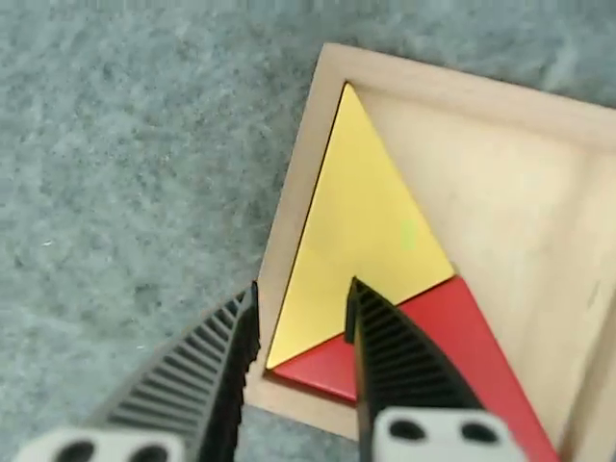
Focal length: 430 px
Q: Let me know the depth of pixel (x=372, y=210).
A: 0.153 metres
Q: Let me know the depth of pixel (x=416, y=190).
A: 0.154 metres
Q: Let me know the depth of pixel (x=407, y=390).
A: 0.087 metres
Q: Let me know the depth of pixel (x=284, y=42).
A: 0.152 metres
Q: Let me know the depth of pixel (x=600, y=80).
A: 0.144 metres
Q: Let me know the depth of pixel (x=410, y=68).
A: 0.147 metres
